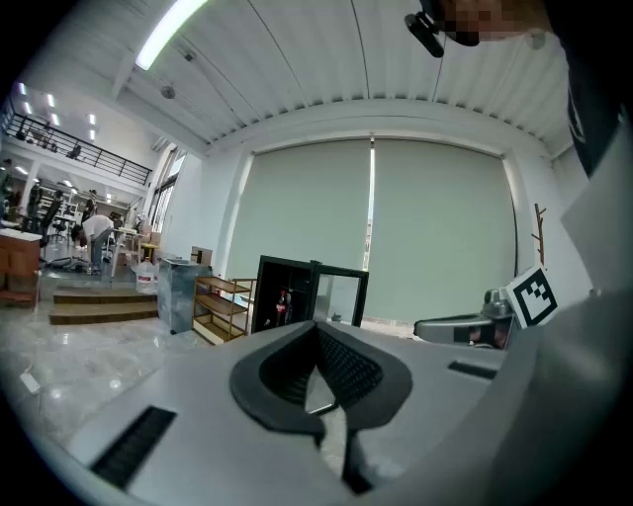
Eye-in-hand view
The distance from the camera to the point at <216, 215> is 186 centimeters.
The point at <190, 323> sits 140 centimeters from the camera.
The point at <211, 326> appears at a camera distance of 158 centimeters.
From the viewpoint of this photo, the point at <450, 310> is 106 centimeters away.
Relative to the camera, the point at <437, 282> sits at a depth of 114 centimeters.
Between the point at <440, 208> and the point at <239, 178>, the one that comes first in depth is the point at <440, 208>.
